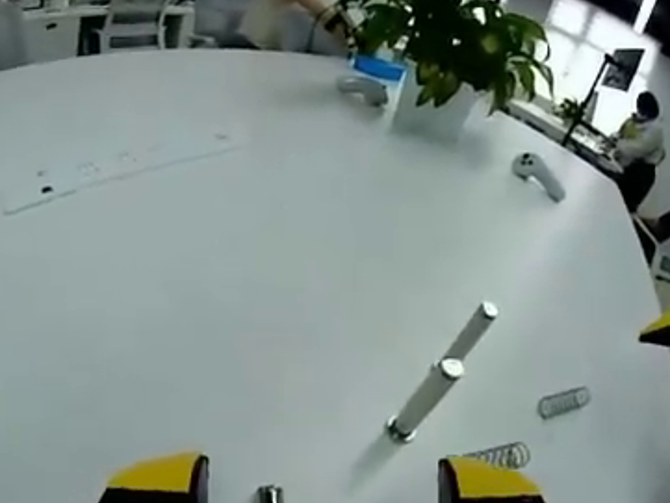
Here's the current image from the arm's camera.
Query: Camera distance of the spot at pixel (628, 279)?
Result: about 49.9 cm
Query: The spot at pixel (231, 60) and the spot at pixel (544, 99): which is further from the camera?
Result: the spot at pixel (544, 99)
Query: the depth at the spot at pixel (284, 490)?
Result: about 15.0 cm
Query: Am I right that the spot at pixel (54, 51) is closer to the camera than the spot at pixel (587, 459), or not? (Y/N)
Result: N
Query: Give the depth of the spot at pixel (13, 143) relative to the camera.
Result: about 31.8 cm
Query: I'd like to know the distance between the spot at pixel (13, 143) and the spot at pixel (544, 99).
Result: about 548.1 cm
